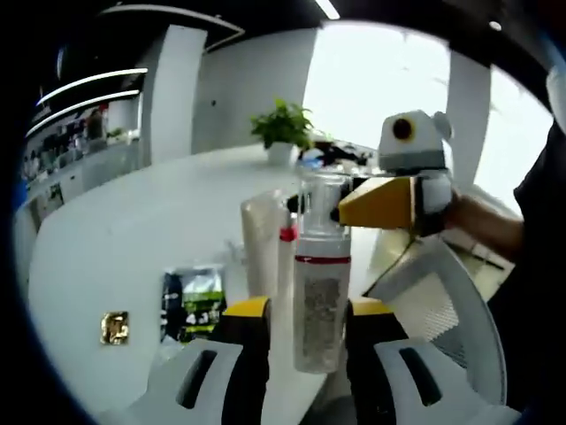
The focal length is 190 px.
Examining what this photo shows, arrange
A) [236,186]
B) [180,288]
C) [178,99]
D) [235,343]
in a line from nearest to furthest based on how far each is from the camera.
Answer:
[235,343], [180,288], [236,186], [178,99]

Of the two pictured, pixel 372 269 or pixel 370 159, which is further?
pixel 370 159

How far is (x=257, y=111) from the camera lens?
2272 millimetres

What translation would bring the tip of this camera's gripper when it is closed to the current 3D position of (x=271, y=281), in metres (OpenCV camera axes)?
(-0.032, 0.022, 0.082)

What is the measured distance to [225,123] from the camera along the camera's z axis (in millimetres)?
2477

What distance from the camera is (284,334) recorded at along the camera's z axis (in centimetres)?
22.3

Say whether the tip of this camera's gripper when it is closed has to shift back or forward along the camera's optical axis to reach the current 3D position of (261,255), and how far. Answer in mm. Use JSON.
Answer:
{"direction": "forward", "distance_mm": 48}

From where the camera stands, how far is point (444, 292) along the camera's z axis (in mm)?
170

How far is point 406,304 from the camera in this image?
0.230 m

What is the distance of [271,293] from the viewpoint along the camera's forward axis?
216mm

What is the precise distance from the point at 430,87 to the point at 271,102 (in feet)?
6.661

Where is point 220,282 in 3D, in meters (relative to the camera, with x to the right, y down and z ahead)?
(-0.134, 0.106, 0.281)

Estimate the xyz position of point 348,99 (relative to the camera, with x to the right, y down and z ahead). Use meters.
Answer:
(0.544, -1.376, 1.827)

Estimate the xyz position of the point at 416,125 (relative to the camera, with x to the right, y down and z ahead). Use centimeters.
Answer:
(10.9, -8.8, 13.8)

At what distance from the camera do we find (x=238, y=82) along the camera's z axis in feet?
6.985

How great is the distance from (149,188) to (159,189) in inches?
2.93

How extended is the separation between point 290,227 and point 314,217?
13.5 centimetres

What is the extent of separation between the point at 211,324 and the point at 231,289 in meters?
0.074

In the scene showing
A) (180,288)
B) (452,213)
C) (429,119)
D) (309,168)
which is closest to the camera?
(429,119)

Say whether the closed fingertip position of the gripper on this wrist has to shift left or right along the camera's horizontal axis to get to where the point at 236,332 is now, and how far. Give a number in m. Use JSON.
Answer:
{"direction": "left", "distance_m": 0.026}

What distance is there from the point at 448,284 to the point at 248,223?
0.783 ft

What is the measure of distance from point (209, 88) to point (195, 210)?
2.974 meters

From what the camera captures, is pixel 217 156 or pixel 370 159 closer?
pixel 217 156

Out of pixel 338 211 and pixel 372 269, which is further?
pixel 372 269

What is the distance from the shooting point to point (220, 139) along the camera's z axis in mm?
2630

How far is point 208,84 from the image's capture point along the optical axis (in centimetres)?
220.0

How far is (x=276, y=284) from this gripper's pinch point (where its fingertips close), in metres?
0.110
